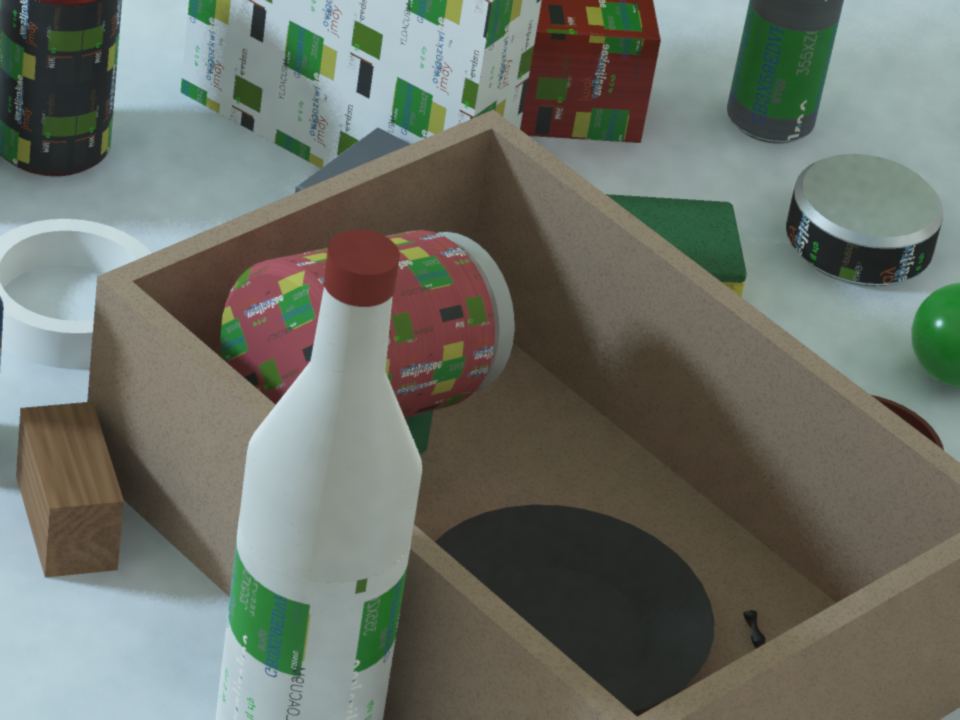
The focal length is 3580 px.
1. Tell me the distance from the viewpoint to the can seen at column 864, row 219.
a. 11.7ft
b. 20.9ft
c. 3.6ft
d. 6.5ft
d
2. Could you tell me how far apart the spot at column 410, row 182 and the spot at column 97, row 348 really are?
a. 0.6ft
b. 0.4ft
a
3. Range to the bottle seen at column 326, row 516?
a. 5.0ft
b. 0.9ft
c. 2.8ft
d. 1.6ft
a
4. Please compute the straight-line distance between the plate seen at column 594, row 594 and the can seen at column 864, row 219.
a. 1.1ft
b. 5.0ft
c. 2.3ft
a
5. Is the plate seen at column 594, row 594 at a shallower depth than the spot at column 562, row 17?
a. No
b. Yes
b
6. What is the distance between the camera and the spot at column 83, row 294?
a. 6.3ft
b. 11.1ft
a
